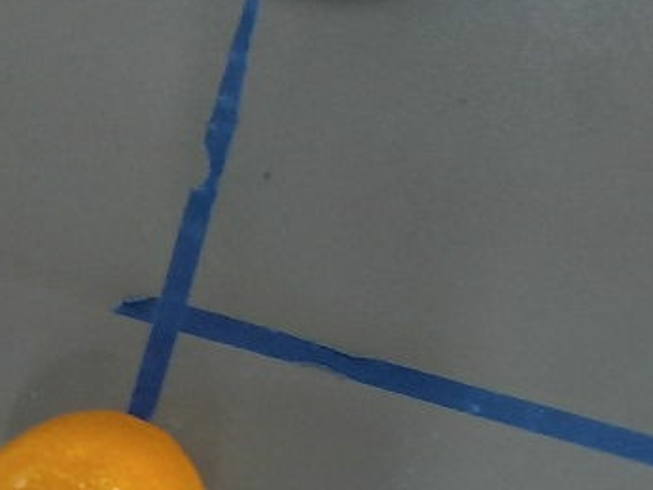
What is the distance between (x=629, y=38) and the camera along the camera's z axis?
308 mm

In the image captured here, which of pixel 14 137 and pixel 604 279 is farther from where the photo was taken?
pixel 14 137

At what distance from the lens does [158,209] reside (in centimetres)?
32.1

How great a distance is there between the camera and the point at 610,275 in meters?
0.305

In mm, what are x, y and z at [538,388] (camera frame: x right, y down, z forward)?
(75, 51, 306)

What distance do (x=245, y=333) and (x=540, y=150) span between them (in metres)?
0.124

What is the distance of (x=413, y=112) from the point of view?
0.314m

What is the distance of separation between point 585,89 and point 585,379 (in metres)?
0.103

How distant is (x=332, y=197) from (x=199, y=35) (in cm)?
7.8

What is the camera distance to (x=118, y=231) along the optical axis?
0.322 meters

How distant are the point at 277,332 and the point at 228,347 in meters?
0.019

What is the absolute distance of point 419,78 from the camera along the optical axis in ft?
1.030

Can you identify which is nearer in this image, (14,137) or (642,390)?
(642,390)

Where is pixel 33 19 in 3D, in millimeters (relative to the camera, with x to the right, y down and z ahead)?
(-109, -84, 328)

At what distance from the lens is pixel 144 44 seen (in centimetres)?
32.4

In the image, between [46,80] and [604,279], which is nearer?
[604,279]

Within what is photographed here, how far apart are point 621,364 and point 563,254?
43mm

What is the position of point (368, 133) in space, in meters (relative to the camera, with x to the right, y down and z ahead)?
(0.015, -0.040, 0.315)

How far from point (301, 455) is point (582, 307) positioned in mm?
112

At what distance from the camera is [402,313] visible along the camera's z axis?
31.1cm

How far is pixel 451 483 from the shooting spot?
30.8 cm
